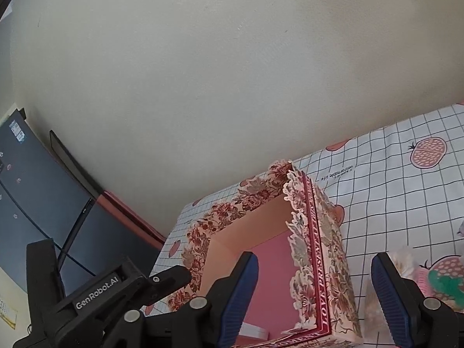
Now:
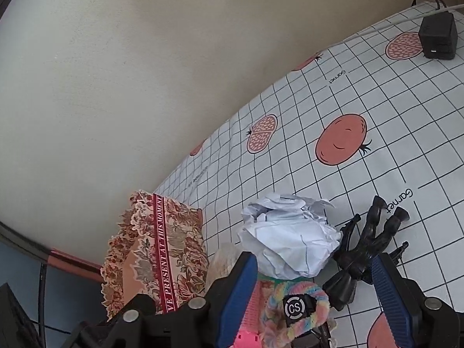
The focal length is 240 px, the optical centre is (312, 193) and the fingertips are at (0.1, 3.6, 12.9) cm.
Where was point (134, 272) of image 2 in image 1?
[291, 248]
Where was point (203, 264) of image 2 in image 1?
[344, 263]
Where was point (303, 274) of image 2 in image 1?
out of view
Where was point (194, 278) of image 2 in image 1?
[340, 275]
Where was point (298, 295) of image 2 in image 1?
out of view
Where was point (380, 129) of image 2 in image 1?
out of view
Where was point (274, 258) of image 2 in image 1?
out of view
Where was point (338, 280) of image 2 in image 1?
out of view
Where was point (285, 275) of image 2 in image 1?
out of view
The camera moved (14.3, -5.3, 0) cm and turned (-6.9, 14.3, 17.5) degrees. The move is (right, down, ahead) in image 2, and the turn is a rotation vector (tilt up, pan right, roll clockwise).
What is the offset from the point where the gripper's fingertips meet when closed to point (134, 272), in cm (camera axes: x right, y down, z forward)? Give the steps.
Match in image 1: (291, 248)
Lens distortion: too large to triangulate
Estimated depth ≈ 20.5 cm
Right of the camera ≈ -20.1 cm
Down from the camera ≈ 8.9 cm
From the fingertips = (right, down, depth) − fingertips = (-20.1, 8.9, 20.5) − (0.1, 3.6, 12.9) = (-20.2, 5.3, 7.6) cm
Between the fingers? no
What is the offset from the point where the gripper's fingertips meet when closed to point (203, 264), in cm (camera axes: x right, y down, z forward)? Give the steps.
Match in image 1: (344, 263)
Lens distortion: too large to triangulate
Estimated depth ≈ 30.9 cm
Right of the camera ≈ -15.7 cm
Down from the camera ≈ 10.3 cm
From the fingertips = (right, down, depth) − fingertips = (-15.7, 10.3, 30.9) − (0.1, 3.6, 12.9) = (-15.8, 6.7, 18.0) cm
Between the fingers? no
